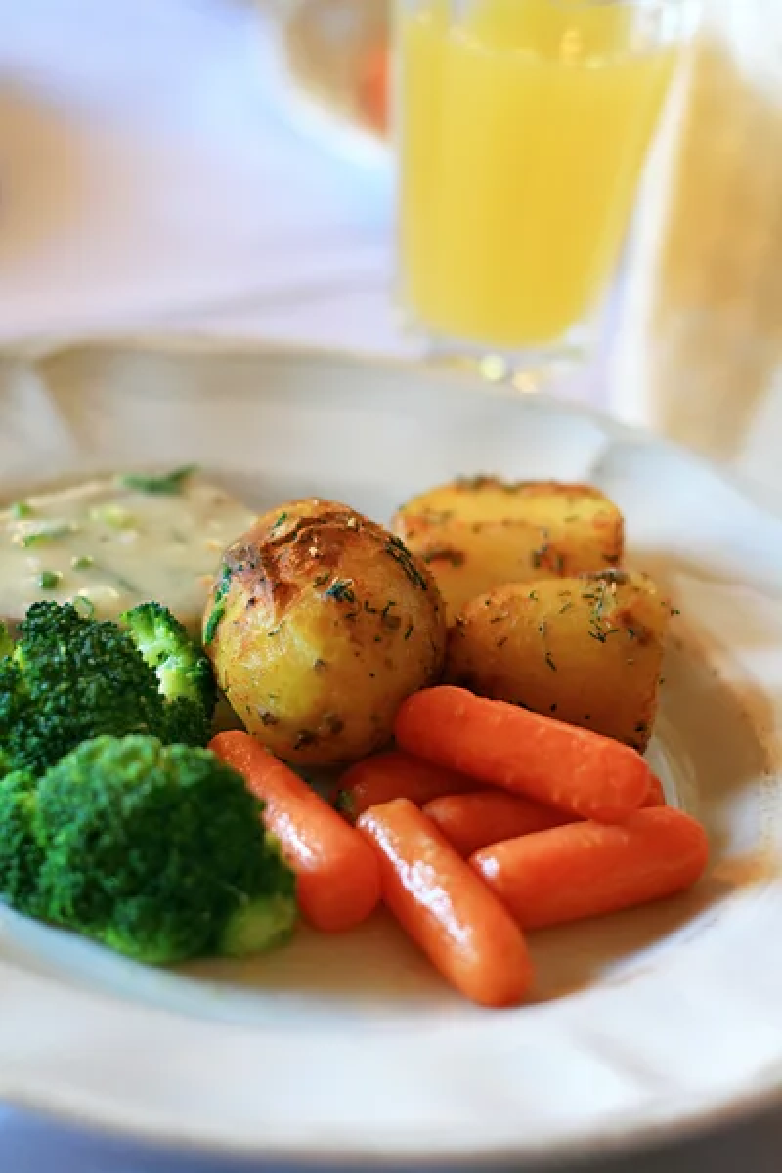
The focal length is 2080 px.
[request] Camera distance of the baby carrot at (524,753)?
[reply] The baby carrot at (524,753) sits about 37.7 centimeters away.
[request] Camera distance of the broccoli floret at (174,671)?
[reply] The broccoli floret at (174,671) sits about 39.8 centimeters away.
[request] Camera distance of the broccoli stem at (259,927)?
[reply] The broccoli stem at (259,927) sits about 34.6 centimeters away.
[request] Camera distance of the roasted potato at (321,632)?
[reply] The roasted potato at (321,632) sits about 37.9 centimeters away.
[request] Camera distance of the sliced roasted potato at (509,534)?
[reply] The sliced roasted potato at (509,534) sits about 43.5 centimeters away.
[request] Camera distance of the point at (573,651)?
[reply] The point at (573,651) sits about 39.7 centimeters away.
